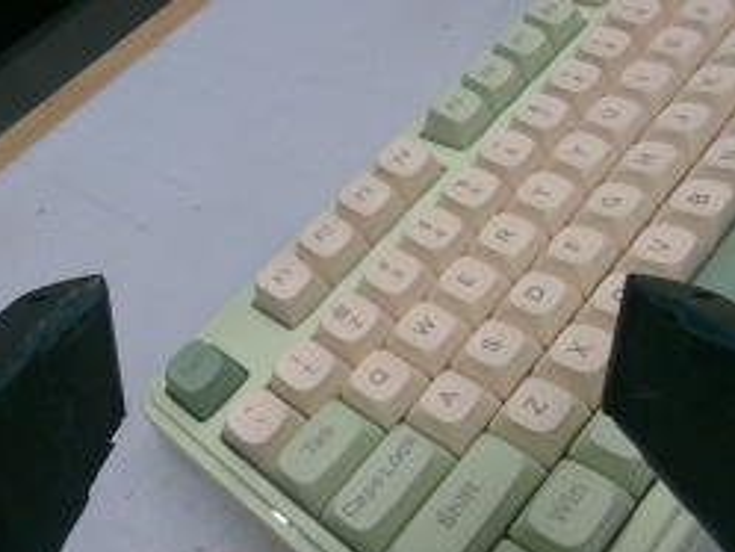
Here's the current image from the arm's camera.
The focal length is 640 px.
**What is the distance between the camera and the green Esc key (cm)? Just the number.**
18.0

**Measured side to side, is the green Esc key larger than 3.1 cm?**
no

